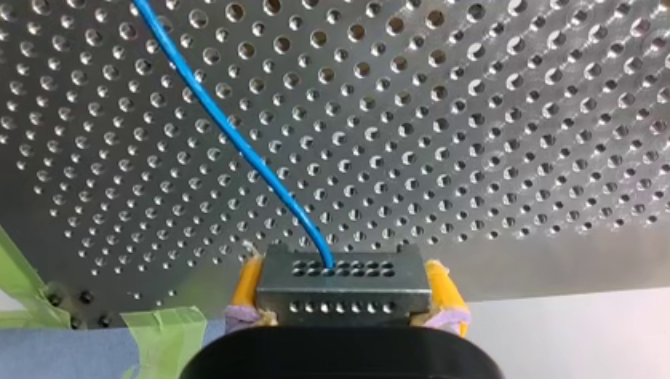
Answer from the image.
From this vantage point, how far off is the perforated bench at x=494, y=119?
roughly 27.7 centimeters
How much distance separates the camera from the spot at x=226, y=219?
roughly 33.7 centimeters
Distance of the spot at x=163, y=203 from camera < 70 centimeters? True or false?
true
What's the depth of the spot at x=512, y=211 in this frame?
roughly 31.5 centimeters
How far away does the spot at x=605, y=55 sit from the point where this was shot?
roughly 25.2 centimeters
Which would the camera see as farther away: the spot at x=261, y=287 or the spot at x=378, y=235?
the spot at x=378, y=235
